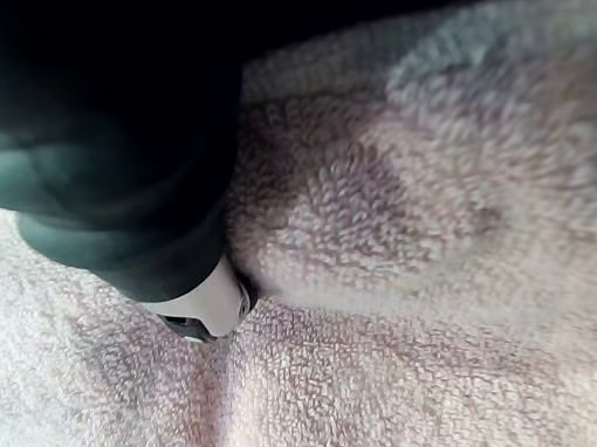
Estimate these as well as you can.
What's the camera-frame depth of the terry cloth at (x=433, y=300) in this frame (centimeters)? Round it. Close to 10 cm.
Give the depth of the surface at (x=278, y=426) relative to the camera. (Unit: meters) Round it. 0.11 m or so.
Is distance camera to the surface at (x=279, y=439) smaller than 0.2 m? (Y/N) Y
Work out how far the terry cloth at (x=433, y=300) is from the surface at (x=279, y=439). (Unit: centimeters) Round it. roughly 6 cm
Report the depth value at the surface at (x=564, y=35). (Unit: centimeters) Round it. 11 cm or so.
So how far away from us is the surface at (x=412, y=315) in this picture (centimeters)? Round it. Roughly 10 cm.
